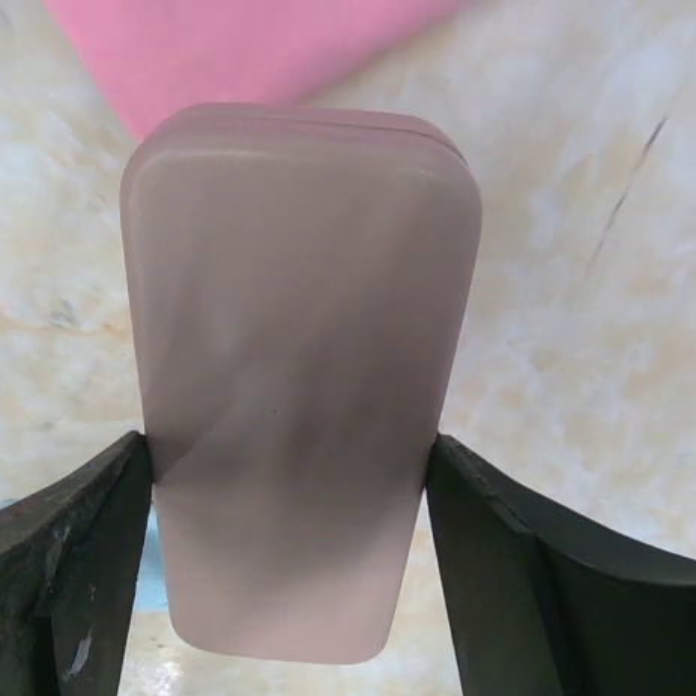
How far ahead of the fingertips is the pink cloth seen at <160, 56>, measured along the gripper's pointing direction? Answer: 143 mm from the fingertips.
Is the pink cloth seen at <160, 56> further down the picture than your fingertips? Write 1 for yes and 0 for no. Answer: 0.
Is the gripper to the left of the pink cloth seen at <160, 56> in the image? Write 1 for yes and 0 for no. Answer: 0
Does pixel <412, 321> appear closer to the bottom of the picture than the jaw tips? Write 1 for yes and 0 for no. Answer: 0.
